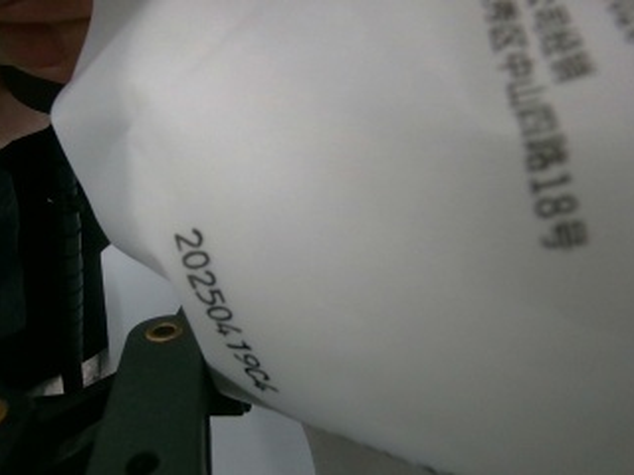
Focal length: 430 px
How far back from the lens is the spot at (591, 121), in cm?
about 4.4 centimetres
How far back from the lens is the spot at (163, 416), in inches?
about 2.8 inches
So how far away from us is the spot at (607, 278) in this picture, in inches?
about 1.8 inches
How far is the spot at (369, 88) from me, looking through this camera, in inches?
about 2.0 inches
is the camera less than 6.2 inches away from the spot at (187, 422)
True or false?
true
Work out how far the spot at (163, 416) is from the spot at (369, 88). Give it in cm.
about 6.0 centimetres
